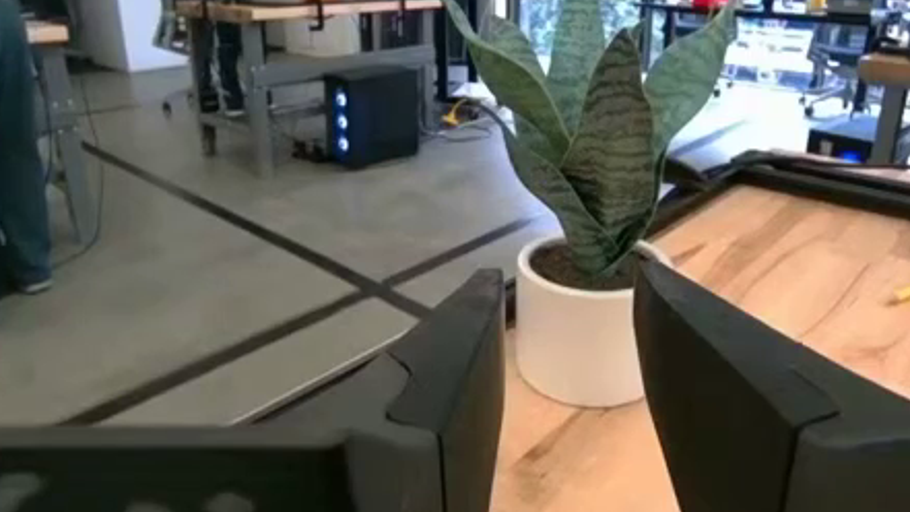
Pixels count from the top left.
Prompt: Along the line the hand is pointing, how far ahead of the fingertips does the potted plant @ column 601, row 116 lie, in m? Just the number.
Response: 0.215

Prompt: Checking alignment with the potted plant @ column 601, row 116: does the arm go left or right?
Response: right

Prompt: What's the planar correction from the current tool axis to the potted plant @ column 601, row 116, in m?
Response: 0.036 to the right and 0.026 down

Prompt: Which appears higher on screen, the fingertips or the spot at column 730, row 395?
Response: the fingertips

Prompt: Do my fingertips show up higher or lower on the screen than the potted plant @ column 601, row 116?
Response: lower

